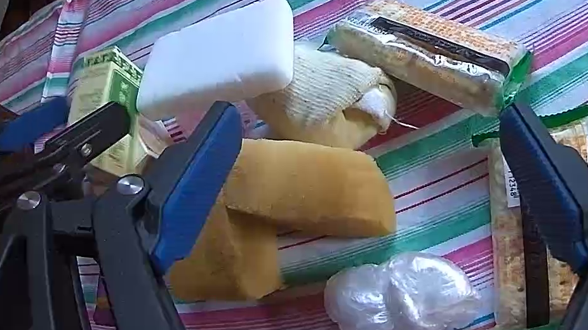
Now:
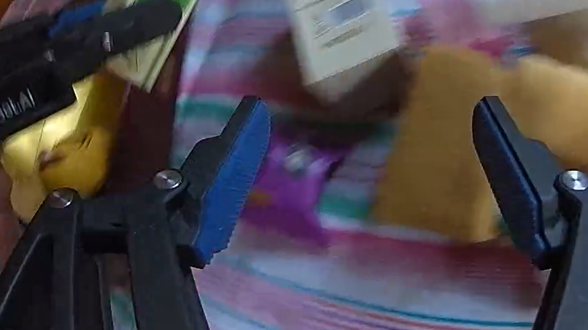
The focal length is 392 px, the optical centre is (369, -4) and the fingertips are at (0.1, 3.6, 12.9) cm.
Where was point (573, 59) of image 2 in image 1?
[282, 125]
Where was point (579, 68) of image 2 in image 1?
[281, 135]
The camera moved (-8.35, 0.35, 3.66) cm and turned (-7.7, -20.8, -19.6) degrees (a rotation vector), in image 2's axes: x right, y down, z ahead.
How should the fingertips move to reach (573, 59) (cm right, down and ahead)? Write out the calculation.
In image 1: (282, 125)
Lens distortion: too large to triangulate
Depth ≈ 16.6 cm
Right of the camera ≈ 9.6 cm
Down from the camera ≈ 3.0 cm
Offset = (right, down, depth) - fingertips = (9.6, 3.0, 16.6) - (0.1, 3.6, 12.9) = (9.5, -0.6, 3.7) cm
Is that point where the fingertips would close? no
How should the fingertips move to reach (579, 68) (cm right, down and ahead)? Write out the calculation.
In image 1: (281, 135)
Lens distortion: too large to triangulate
Depth ≈ 16.2 cm
Right of the camera ≈ 9.8 cm
Down from the camera ≈ 3.3 cm
Offset = (right, down, depth) - fingertips = (9.8, 3.3, 16.2) - (0.1, 3.6, 12.9) = (9.7, -0.3, 3.3) cm
Is that point where the fingertips would close? no
